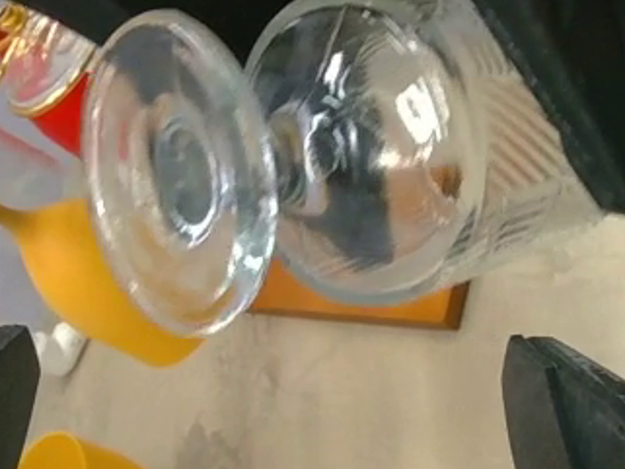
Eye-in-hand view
depth of the surface at (320, 339) relative to the surface at (602, 306), how much more approximately 5.3 inches
Please tell me the depth of the surface at (497, 172) as seen from the camera. approximately 5.9 inches
How far is the surface at (497, 172) located from the surface at (567, 197)? approximately 0.9 inches
Which has the larger depth value, the surface at (567, 197) or the surface at (238, 238)? the surface at (567, 197)
How far away from the viewer does the surface at (281, 193) sit? approximately 6.6 inches
Depth reading at the surface at (514, 78)? approximately 6.1 inches
What's the 3D distance the surface at (602, 306) to the surface at (514, 78)? approximately 15.4 inches
